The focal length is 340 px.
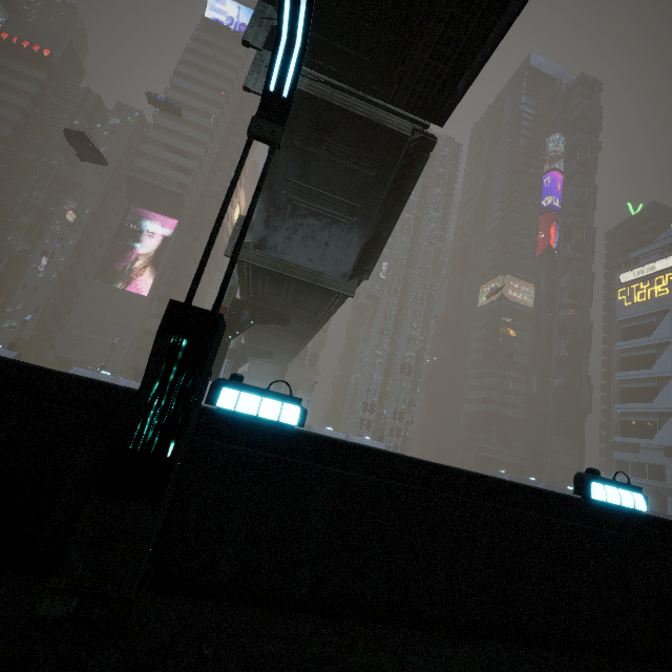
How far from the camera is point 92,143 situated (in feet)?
95.7

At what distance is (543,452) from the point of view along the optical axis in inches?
2635

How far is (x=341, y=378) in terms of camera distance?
79.1 metres

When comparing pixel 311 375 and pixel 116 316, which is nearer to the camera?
pixel 116 316

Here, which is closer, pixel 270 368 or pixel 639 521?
pixel 639 521

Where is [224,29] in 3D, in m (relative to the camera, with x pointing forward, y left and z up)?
(64.50, 21.47, 58.76)

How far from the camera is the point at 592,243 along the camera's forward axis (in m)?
77.9

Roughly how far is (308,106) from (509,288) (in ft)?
257

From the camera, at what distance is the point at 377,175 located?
37.7 feet

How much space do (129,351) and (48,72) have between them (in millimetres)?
49820

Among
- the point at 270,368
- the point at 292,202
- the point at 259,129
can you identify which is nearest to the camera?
the point at 259,129

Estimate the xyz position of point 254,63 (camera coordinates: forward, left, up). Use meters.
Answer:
(9.58, 2.32, 7.77)

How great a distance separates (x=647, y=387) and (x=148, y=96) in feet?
292

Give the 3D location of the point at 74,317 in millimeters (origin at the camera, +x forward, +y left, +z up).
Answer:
(50938, 39715, 2786)

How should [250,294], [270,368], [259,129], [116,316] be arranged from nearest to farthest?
[259,129] → [250,294] → [270,368] → [116,316]

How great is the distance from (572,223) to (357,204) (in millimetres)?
88136

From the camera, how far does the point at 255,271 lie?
15.3m

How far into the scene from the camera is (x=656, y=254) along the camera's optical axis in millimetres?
62906

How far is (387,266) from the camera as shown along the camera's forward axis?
7112 centimetres

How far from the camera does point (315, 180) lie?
11719 millimetres

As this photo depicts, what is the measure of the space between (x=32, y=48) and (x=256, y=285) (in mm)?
74925

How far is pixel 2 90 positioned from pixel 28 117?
15.0 feet
